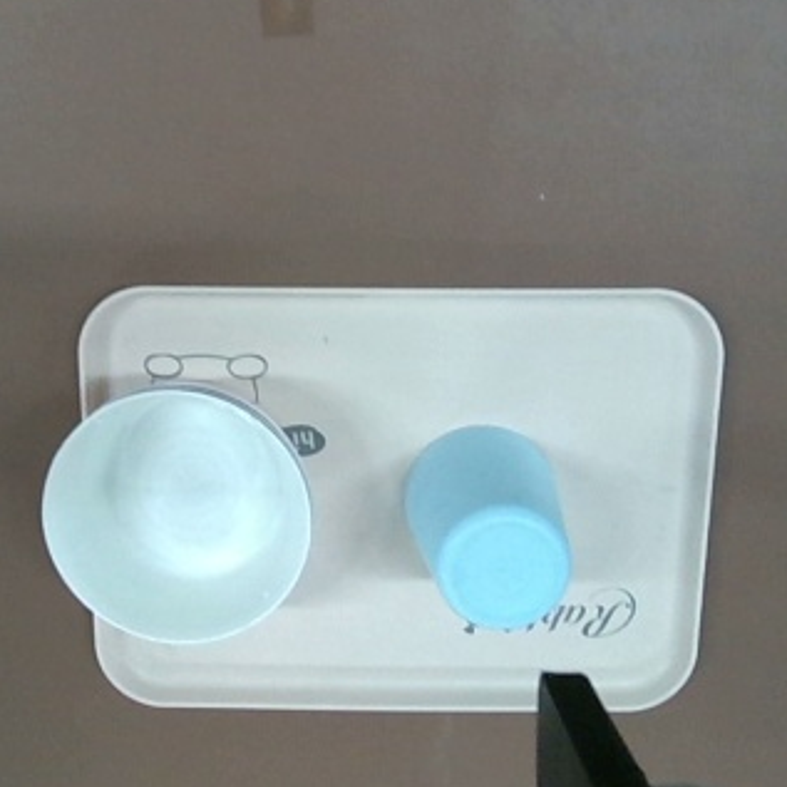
Q1. Would a person carrying the tray at [656, 470] over to the white bowl at [177, 517] have to move it toward the right or the left side of the photo?
(A) left (B) right
A1. A

Q2. Assess: is the white bowl at [177, 517] too wide for a finger spread of 0.3 metres?
(A) No (B) Yes
A2. A

